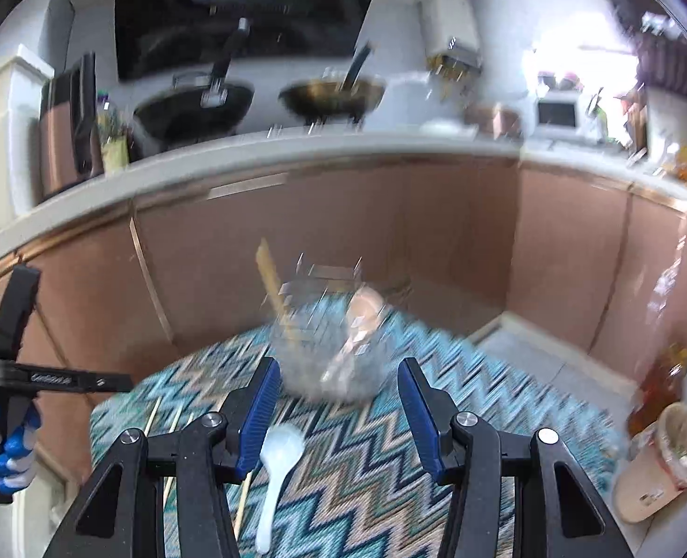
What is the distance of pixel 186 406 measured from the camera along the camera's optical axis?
0.35 m

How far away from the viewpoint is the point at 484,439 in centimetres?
6.5

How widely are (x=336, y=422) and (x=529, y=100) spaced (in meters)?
1.70

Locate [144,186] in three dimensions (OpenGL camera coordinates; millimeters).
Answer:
(-307, 148, -354)

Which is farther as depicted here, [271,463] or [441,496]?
[271,463]

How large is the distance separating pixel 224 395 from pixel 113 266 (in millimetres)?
285

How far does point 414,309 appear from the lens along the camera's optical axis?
0.79m

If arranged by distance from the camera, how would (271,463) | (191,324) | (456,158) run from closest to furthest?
(271,463) → (191,324) → (456,158)

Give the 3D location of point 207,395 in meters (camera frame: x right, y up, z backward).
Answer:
(-0.203, -0.172, -0.370)

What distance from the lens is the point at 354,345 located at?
319mm

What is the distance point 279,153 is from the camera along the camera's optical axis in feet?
1.49

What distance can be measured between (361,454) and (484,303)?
89.7 centimetres

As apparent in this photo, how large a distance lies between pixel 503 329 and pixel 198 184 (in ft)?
4.18

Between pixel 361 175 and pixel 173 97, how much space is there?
456 millimetres

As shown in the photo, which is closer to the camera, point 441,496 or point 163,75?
point 441,496

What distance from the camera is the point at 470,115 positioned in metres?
1.24

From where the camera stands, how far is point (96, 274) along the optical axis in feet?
1.16

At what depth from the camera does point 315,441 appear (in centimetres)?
30.0

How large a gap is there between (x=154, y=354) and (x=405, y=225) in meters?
0.61

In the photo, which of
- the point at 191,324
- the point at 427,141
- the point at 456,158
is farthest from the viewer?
the point at 456,158

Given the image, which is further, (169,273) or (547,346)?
(547,346)

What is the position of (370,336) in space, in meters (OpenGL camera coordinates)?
(0.031, -0.064, -0.319)

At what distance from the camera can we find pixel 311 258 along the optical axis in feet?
1.85
